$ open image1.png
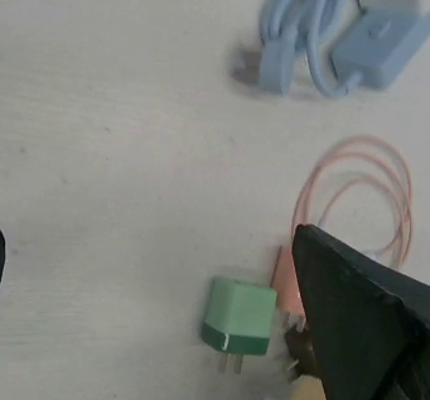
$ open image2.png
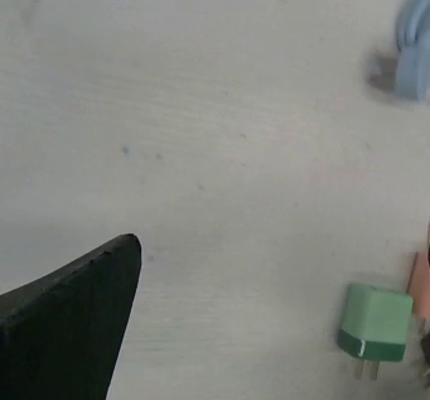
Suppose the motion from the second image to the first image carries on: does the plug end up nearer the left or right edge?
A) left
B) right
A) left
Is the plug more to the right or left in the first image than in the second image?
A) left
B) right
A) left
